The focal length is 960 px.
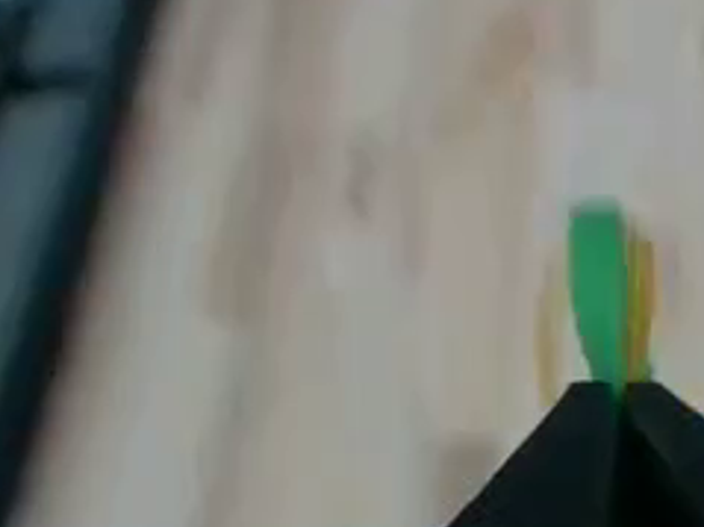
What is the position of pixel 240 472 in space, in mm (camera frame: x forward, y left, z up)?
(388, 42, -82)

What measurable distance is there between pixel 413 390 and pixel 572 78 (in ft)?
0.468

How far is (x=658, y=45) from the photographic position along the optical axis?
1.209ft

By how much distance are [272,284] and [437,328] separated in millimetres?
86

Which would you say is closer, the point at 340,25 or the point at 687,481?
the point at 687,481

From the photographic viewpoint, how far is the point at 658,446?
0.083 m

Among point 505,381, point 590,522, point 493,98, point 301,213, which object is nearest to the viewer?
point 590,522

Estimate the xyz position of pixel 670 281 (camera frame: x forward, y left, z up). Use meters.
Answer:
(0.324, -0.112, -0.006)

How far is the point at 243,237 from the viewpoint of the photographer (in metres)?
0.443

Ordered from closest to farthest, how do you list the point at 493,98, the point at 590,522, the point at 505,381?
the point at 590,522, the point at 505,381, the point at 493,98

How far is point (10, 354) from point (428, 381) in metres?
0.210

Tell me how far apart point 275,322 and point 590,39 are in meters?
0.177

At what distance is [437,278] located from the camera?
1.239 ft

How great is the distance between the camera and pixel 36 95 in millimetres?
2194

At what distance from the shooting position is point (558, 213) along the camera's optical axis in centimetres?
36.1

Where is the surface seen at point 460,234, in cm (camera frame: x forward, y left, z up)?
(38.1, -4.4, 1.2)

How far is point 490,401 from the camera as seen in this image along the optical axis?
34.3 cm

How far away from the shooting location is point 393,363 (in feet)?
1.220

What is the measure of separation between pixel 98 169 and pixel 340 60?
0.135 metres

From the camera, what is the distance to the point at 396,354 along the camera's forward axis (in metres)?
0.373

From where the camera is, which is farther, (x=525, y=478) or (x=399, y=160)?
(x=399, y=160)

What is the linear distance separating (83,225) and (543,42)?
0.239 meters

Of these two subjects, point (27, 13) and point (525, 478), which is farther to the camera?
point (27, 13)
